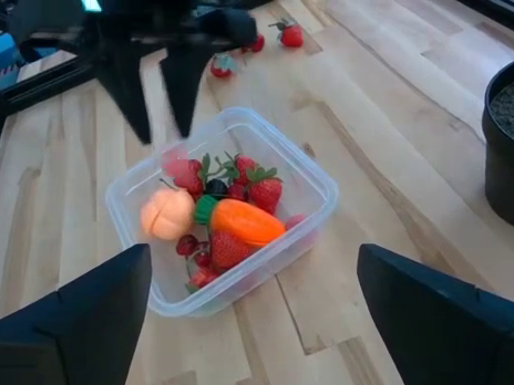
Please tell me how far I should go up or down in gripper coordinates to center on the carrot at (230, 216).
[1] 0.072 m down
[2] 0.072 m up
1
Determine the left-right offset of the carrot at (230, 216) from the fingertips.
0.012 m to the left
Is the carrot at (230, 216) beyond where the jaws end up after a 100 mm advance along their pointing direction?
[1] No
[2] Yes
2
